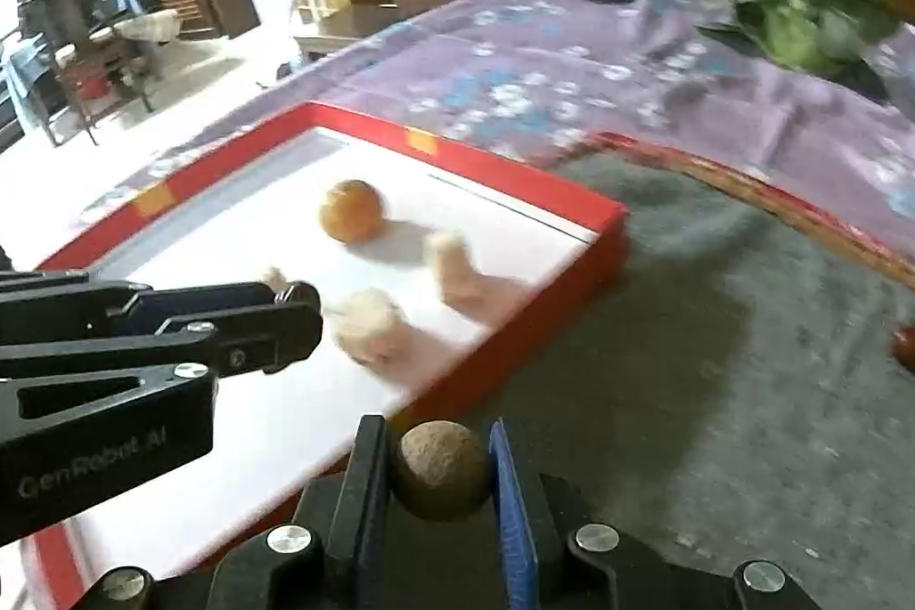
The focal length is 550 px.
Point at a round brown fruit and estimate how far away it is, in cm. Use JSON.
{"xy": [438, 469], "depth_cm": 10.5}
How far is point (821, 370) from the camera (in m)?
0.178
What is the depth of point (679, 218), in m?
0.247
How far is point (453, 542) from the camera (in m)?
0.167
